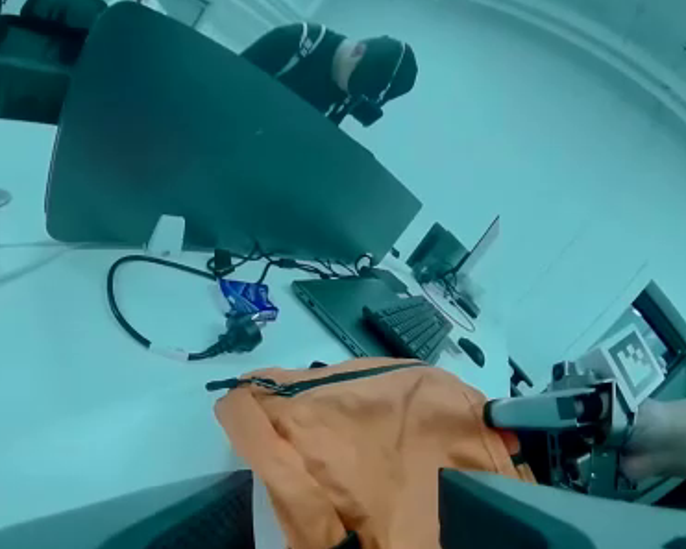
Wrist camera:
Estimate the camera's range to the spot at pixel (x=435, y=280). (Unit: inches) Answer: 56.1 inches.
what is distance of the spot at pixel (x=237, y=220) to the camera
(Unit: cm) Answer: 41.0 centimeters.
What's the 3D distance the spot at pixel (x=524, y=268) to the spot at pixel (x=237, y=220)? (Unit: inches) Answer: 76.9 inches.
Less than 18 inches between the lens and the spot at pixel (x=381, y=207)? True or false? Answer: False.
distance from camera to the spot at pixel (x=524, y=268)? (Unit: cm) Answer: 176.3 centimeters.
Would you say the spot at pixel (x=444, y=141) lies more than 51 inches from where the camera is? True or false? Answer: True.
